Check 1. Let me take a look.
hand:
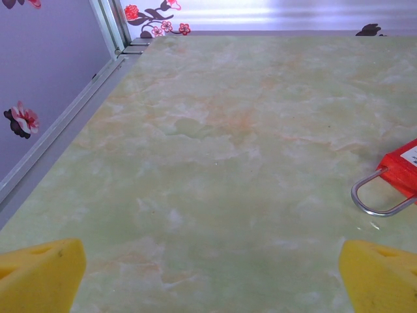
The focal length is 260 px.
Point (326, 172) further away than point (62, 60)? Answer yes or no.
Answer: No.
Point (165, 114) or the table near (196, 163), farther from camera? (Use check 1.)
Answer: Point (165, 114).
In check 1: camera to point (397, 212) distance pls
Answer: 175 mm.
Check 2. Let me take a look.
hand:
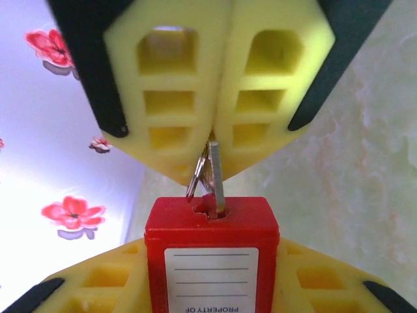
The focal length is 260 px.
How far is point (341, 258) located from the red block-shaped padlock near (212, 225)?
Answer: 159 mm.
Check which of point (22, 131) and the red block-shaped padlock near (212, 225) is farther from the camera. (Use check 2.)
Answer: Point (22, 131).
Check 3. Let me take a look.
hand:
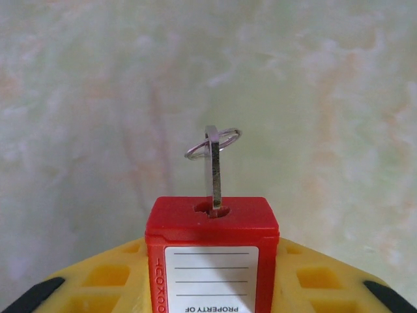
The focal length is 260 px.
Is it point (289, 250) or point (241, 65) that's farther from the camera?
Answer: Point (241, 65).
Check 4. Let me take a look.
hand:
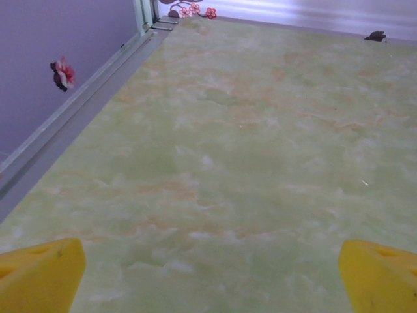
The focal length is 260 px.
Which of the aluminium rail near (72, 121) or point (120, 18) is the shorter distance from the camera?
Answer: The aluminium rail near (72, 121).
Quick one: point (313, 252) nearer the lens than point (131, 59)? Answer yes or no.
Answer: Yes.
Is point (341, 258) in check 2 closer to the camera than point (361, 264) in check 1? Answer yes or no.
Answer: No.
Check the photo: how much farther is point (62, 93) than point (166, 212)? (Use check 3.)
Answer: 112 mm.
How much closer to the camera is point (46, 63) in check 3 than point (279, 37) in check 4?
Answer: 202 mm.
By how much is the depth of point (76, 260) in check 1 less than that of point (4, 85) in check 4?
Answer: 184 mm.
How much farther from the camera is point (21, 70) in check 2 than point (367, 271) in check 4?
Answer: 401 mm.
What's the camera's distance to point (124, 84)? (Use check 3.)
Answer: 174 mm.
